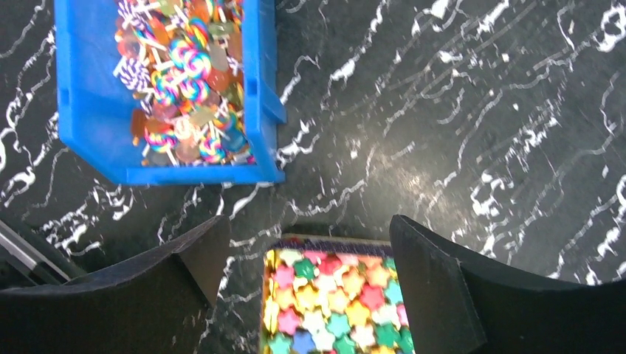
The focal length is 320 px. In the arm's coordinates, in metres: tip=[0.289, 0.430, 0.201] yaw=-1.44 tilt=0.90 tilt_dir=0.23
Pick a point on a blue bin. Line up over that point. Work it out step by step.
Blue bin: at (97, 102)
Spot straight below the gripper: (330, 202)
Offset right in the image ≈ -0.182 m
Offset up in the image ≈ 0.084 m
Image right, in the arm's axes = (cos(yaw), sin(yaw)) = (cos(-1.44), sin(-1.44)) = (0.130, -0.991)
Image up, in the arm's axes = (-sin(yaw), cos(yaw)) = (0.991, 0.130)
Move = offset right × image right + offset up × image up = -0.182 × (0.130, -0.991) + 0.084 × (0.991, 0.130) = (0.060, 0.191) m
Goal = tip + move = (0.289, 0.430) + (0.060, 0.191) = (0.349, 0.621) m
Length of the move = √(0.060² + 0.191²) = 0.200 m
Lined up to begin with (within 0.02 m)? 0.200 ≥ 0.02, so no
